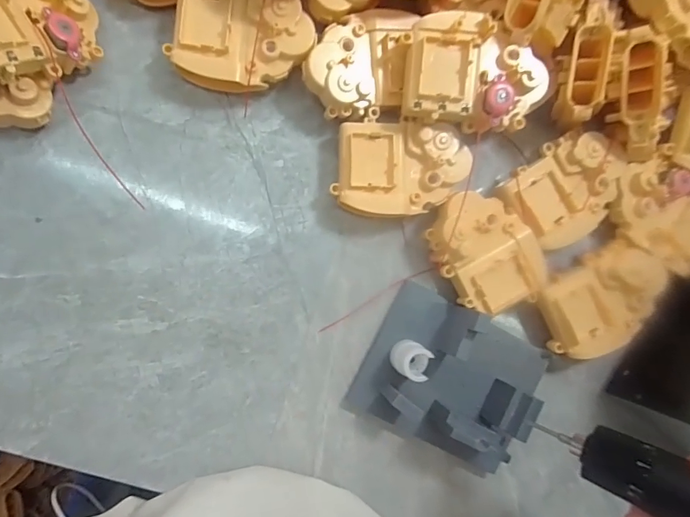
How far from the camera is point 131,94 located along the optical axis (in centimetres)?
31.0

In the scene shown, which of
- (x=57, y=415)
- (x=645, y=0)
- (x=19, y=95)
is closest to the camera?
(x=19, y=95)

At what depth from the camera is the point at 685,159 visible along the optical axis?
362 mm

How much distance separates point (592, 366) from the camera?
0.383 m

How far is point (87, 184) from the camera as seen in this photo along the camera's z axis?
30.0 centimetres

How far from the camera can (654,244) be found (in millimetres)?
364

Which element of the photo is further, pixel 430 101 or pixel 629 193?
pixel 629 193

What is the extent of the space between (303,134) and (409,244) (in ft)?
0.403

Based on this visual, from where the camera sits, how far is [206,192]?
12.59 inches

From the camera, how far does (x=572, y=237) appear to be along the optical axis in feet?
1.157

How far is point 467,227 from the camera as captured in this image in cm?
32.8

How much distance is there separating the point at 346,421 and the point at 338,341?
0.064 m

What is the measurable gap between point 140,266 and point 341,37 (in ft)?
0.732

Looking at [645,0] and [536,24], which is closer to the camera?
[536,24]

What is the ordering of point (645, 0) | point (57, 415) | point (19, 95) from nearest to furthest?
point (19, 95), point (57, 415), point (645, 0)

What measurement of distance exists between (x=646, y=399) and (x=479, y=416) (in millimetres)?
124

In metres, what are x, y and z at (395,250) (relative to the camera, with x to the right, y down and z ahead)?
(0.040, -0.006, 0.352)

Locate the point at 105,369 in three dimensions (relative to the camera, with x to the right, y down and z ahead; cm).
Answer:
(-17.8, 8.2, 30.4)

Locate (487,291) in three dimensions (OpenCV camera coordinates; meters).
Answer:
(0.107, 0.025, 0.336)

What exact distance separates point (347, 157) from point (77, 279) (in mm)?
218

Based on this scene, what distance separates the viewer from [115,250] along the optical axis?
0.999ft

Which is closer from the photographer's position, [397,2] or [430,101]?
[430,101]

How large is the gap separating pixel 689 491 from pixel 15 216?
0.439 m
